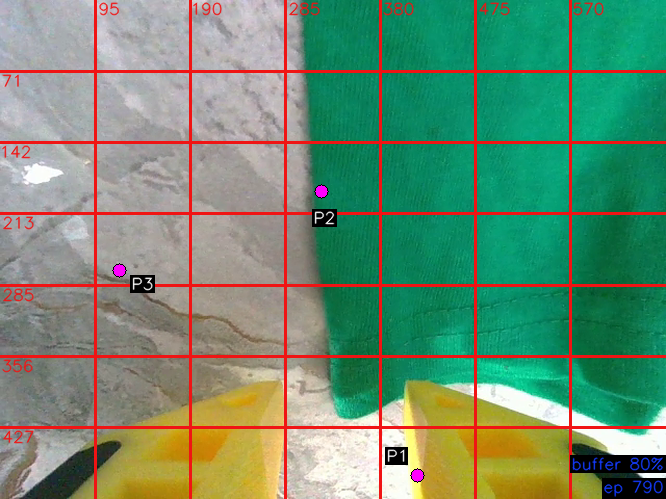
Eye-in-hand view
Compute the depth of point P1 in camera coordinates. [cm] Estimated at 8.0 centimeters.
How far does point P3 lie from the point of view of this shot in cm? 7.4 centimeters from the camera.
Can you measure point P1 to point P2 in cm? Approximately 5.9 centimeters.
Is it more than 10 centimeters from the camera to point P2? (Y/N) N
